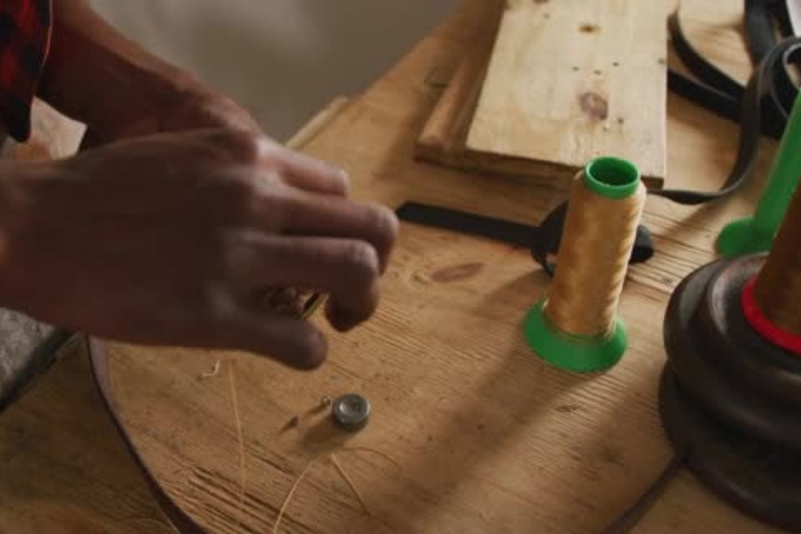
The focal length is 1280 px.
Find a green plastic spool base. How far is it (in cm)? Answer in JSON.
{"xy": [574, 344], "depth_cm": 78.8}
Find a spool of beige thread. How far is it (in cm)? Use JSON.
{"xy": [591, 271], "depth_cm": 75.3}
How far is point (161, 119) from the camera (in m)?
0.775
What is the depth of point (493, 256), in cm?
86.5
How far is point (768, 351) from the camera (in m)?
0.694
